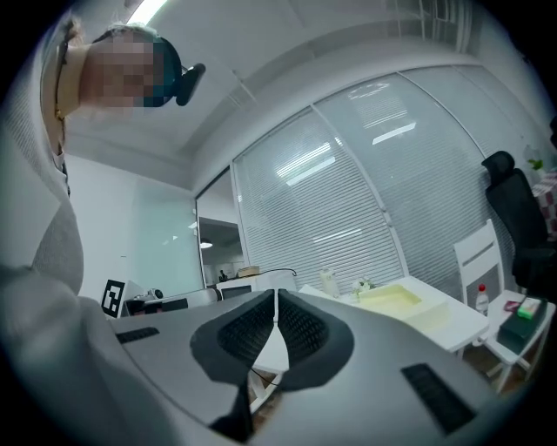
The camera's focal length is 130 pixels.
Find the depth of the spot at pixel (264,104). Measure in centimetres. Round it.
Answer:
It's roughly 134 centimetres from the lens.
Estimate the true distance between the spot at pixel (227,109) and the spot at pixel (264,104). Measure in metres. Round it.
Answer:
The distance is about 0.71 metres.
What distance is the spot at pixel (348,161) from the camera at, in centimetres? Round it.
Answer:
Roughly 82 centimetres from the viewpoint.
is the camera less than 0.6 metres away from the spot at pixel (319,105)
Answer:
no
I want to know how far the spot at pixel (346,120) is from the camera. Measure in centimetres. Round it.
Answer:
About 83 centimetres.
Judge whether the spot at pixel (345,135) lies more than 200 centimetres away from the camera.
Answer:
no
